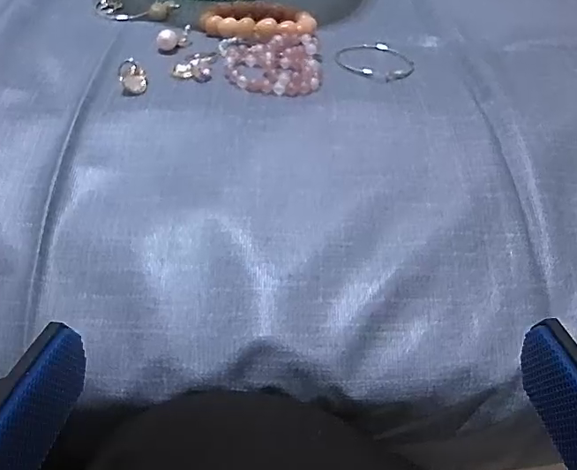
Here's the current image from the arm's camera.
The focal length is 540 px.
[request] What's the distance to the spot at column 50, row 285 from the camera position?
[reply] 19.1cm
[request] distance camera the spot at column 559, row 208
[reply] 22.8cm
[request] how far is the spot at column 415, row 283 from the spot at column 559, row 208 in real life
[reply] 8.5cm
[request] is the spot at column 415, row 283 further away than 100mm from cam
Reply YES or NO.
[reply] YES
